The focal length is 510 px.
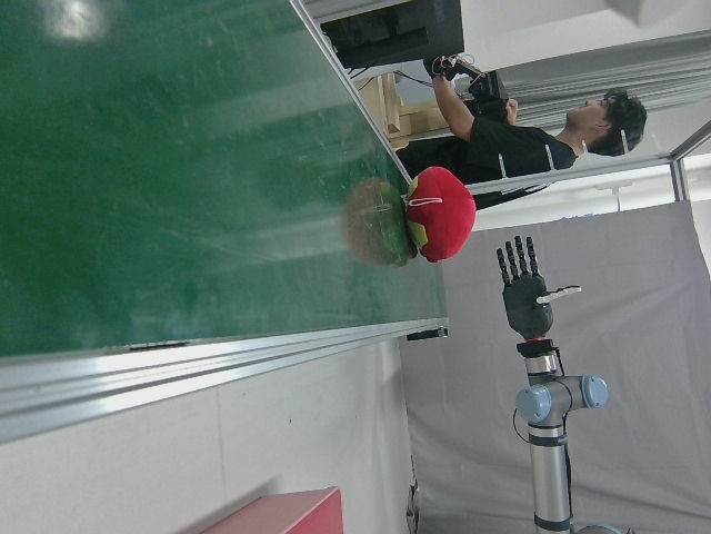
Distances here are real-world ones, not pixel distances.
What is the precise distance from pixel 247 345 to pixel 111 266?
93mm

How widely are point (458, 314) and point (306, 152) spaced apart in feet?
4.394

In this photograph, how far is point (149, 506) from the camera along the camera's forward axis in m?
0.463

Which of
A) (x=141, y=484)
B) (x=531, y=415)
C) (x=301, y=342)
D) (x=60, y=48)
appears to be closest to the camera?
(x=60, y=48)

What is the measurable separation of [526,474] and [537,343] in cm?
59.7

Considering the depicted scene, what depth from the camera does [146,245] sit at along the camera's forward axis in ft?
0.582

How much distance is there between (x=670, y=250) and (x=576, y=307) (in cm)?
30.6

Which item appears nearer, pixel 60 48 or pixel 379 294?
pixel 60 48

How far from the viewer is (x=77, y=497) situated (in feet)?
1.272

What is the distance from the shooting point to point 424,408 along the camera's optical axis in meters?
1.663

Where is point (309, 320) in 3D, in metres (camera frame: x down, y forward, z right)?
(0.034, 0.329, -0.031)

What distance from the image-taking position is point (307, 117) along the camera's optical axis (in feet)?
1.259

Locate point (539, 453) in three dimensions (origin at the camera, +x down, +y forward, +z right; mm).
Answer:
(400, 1102, 392)

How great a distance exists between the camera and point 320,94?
43.0cm

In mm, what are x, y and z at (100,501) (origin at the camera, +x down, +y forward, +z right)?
(187, 408, -205)

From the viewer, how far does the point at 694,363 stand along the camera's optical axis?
1435 millimetres

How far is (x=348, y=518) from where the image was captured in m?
0.988

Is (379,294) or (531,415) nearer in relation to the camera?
(379,294)

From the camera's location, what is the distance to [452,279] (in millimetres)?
1648

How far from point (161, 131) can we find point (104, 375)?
94 millimetres

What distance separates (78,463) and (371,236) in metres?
0.340

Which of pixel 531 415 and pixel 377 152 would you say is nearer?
pixel 377 152

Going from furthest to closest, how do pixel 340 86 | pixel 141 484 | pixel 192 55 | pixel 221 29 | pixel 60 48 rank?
1. pixel 340 86
2. pixel 141 484
3. pixel 221 29
4. pixel 192 55
5. pixel 60 48
